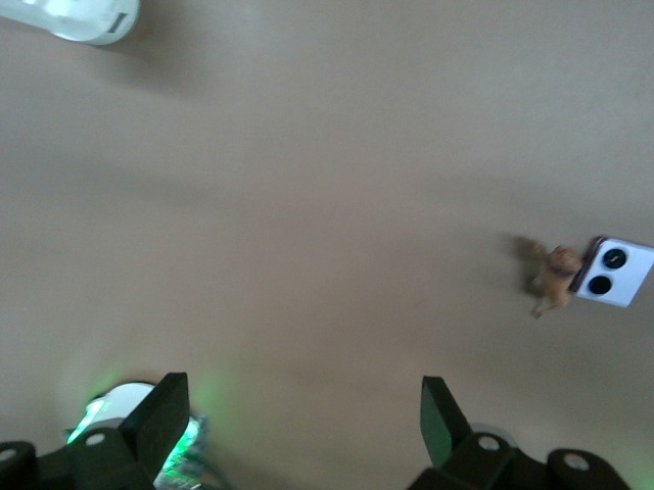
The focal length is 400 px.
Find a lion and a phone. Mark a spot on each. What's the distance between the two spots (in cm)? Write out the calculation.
Lion: at (552, 279), depth ≈ 48.6 cm
Phone: at (615, 272), depth ≈ 50.9 cm
Offset in the image plane ≈ 9.6 cm
Depth offset = 50.9 − 48.6 = 2.3 cm
Total distance = √(offset in the image plane² + depth offset²) = √(9.6² + 2.3²) = 9.9 cm
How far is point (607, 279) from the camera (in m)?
0.51
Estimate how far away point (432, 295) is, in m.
0.56
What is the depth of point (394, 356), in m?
0.60
